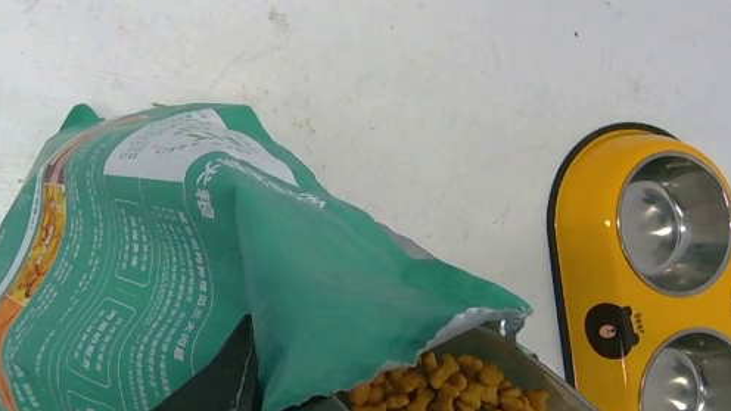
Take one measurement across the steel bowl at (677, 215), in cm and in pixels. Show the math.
Actual span ~ 13.4 cm
Edges: (676, 153), (676, 293)
Span in the image = 293 - 153 = 140 px
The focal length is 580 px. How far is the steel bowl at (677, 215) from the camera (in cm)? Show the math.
Depth = focal length * actual span / span in the image = 580 * 13.4 / 140 = 55.5 cm
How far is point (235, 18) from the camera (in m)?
0.49
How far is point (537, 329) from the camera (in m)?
0.55
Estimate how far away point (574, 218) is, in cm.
54.7
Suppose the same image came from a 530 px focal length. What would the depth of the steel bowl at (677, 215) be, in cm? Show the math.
Depth = focal length * actual span / span in the image = 530 * 13.4 / 140 = 50.7 cm
